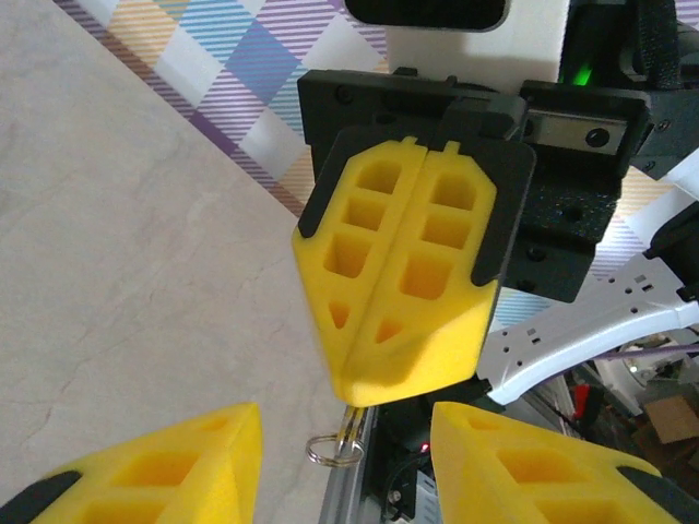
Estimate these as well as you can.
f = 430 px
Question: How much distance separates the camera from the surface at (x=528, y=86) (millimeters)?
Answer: 122

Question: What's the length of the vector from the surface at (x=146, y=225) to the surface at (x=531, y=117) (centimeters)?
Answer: 43.1

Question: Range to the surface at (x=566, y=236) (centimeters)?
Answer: 13.7

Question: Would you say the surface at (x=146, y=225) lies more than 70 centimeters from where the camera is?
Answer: no

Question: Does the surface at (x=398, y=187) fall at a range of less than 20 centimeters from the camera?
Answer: yes

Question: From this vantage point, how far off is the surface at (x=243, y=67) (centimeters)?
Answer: 66.4

